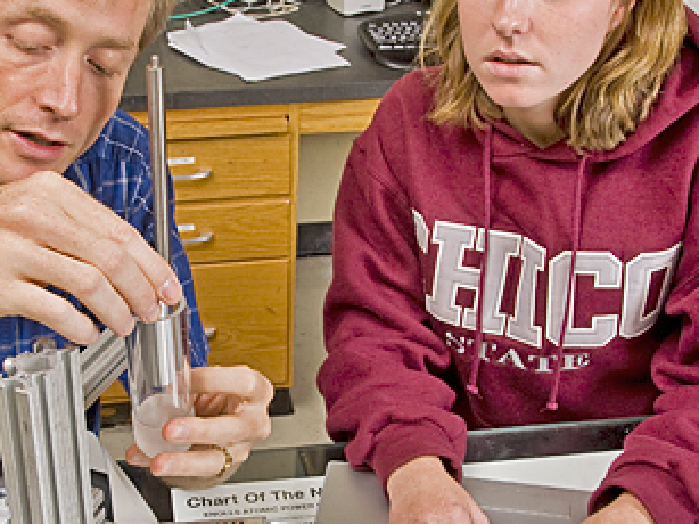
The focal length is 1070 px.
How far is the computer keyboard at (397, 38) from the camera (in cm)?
248.6
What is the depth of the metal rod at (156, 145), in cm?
80.8
